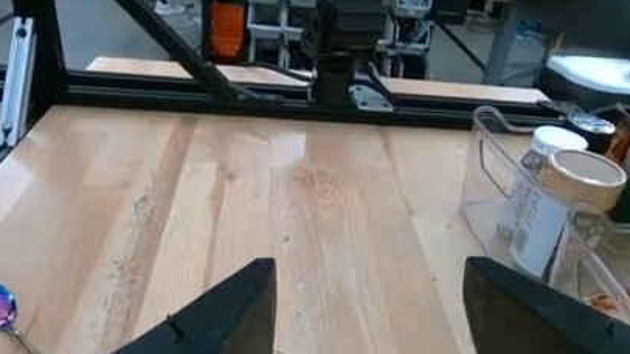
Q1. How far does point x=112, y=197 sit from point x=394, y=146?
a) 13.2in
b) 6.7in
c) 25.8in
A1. a

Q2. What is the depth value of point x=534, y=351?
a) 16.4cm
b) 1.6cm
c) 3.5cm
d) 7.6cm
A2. d

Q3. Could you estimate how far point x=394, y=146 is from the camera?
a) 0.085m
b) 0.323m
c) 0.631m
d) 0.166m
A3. c

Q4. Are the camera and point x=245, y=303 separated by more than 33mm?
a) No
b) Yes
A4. b

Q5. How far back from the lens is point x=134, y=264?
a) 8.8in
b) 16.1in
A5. b

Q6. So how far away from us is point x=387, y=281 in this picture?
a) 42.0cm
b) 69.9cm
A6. a

